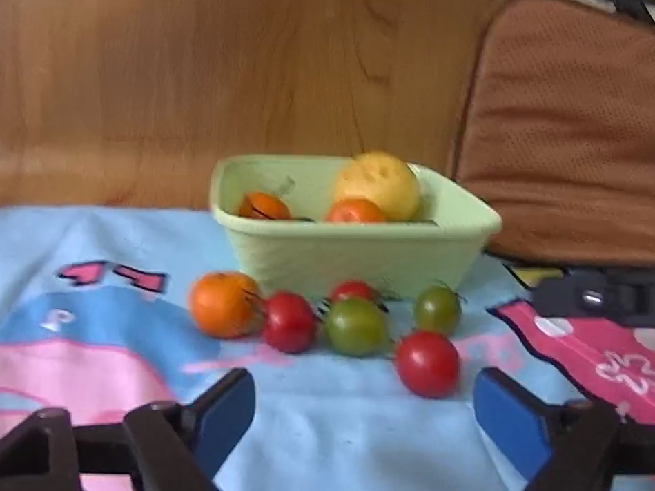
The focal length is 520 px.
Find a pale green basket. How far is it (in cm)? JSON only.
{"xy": [299, 255], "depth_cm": 27.1}
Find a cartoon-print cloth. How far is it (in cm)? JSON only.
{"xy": [5, 315], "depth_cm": 23.3}
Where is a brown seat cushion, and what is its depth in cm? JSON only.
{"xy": [595, 125], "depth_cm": 48.9}
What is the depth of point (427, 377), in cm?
22.1
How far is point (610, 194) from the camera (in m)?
0.524
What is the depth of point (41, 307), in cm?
24.6
